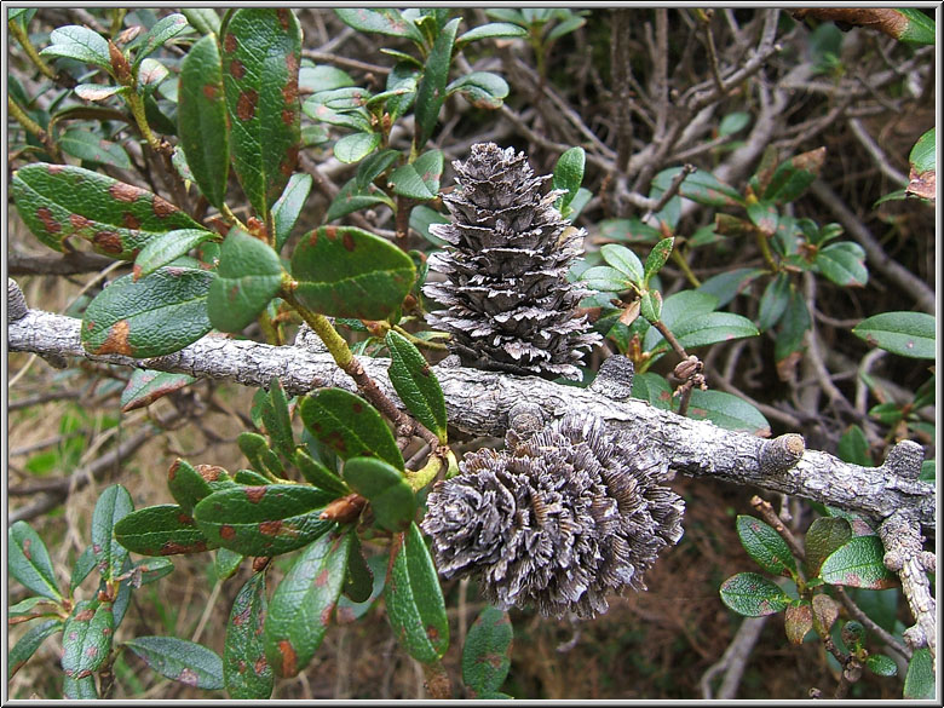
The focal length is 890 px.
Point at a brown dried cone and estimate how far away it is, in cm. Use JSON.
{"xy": [556, 517], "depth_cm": 11.7}
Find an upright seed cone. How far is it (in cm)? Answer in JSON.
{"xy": [508, 271], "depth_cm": 13.9}
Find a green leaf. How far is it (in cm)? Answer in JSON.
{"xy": [262, 99], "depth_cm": 11.4}
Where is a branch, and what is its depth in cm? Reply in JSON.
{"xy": [494, 403], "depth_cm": 13.6}
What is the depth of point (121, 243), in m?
0.115
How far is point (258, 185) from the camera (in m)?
0.116
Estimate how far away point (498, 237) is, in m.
0.137
